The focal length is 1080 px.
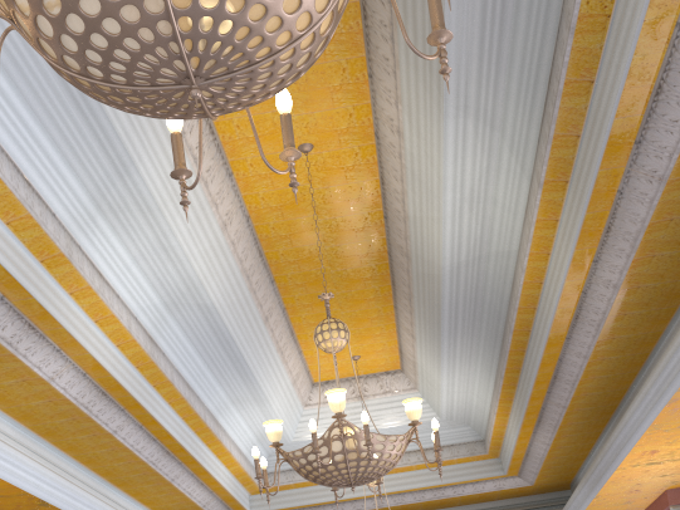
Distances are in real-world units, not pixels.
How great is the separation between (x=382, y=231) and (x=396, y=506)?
15.3 ft

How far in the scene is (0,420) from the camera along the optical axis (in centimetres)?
694

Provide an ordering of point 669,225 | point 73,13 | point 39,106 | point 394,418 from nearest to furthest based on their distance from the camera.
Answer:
point 73,13 < point 39,106 < point 669,225 < point 394,418

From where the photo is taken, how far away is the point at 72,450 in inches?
310

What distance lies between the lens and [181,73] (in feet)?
7.44

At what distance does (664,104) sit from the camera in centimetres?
468

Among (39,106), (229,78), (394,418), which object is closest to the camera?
(229,78)

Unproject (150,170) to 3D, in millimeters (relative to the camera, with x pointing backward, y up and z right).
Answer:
(-5893, 410, -978)

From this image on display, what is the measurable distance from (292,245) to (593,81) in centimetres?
346

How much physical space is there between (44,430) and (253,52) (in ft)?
18.4

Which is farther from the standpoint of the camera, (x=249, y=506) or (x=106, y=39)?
(x=249, y=506)

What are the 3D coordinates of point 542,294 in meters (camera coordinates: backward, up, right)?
(-7.07, -0.26, 1.30)

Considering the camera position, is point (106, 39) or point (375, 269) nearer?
point (106, 39)

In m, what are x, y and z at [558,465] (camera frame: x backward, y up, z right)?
(-10.75, -2.08, 2.22)

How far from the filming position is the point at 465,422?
1117cm

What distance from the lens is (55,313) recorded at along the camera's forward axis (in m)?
5.90

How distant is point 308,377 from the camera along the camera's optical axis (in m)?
10.6

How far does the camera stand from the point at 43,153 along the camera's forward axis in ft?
17.6

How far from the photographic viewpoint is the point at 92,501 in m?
7.56

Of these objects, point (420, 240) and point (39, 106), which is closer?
point (39, 106)

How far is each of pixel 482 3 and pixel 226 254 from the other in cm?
294

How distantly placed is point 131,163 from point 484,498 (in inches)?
292

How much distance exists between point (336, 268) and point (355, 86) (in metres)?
2.37
